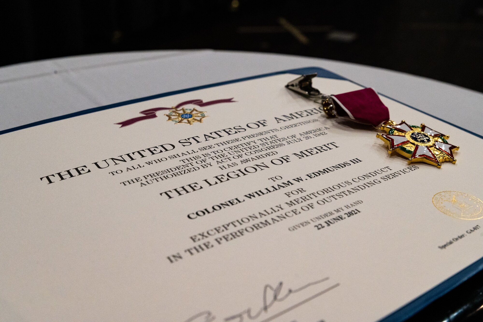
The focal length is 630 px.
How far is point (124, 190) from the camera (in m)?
0.33
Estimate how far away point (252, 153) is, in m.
0.36
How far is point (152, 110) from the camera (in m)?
0.40
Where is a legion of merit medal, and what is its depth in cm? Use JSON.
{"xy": [379, 119], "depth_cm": 38.5}
